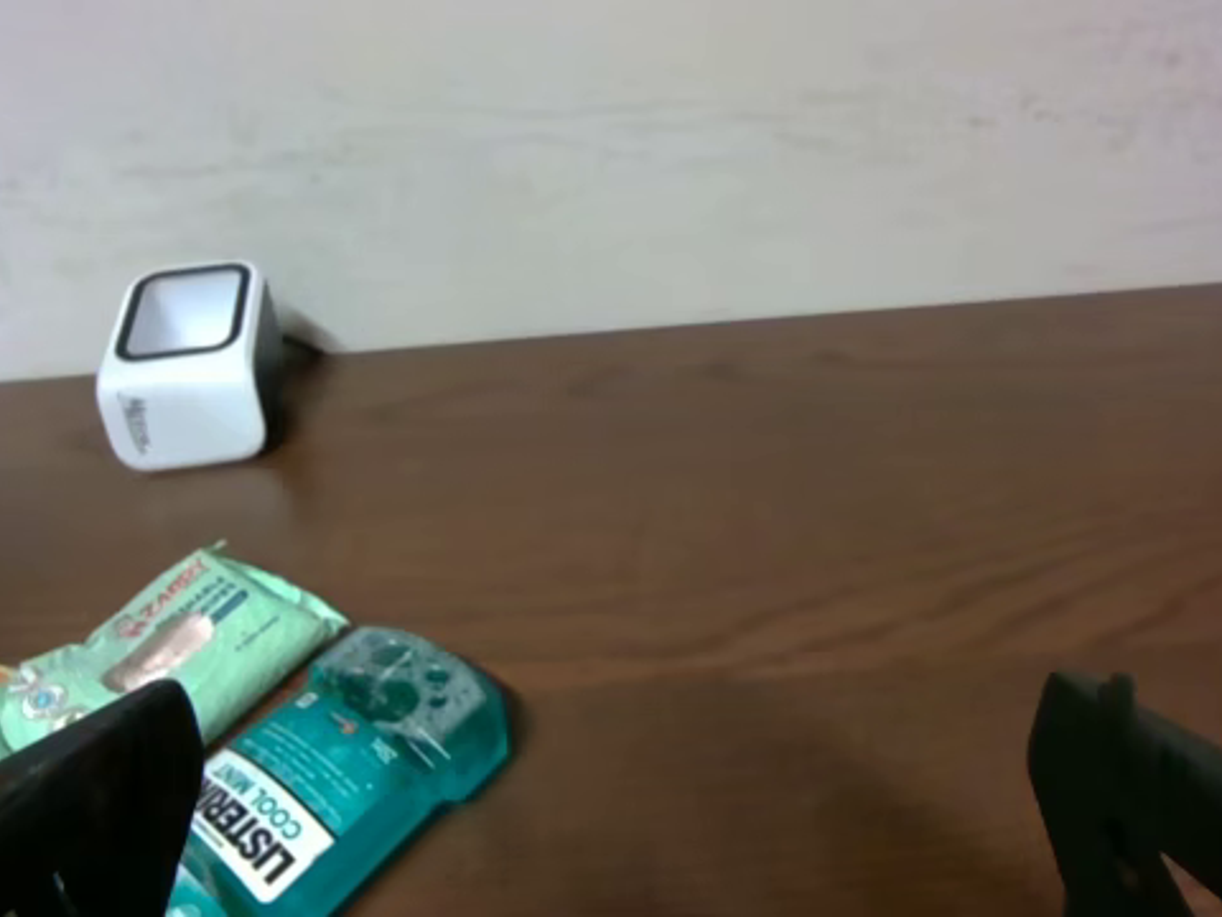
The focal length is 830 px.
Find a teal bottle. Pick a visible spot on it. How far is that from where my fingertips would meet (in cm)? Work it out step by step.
Where the fingertips would meet: pixel (599, 758), depth ≈ 9.5 cm
Teal bottle: pixel (380, 747), depth ≈ 25.9 cm
Ahead = object depth - fingertip depth = 25.9 - 9.5 = 16.4 cm
Right of the fingertips ≈ -6.9 cm
Down from the fingertips ≈ 5.7 cm
Distance = √(ahead² + right² + down²) = √(16.4² + (-6.9)² + 5.7²) = 18.7 cm
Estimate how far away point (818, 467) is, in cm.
43.2
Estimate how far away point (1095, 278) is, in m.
0.594
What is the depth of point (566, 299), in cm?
59.2
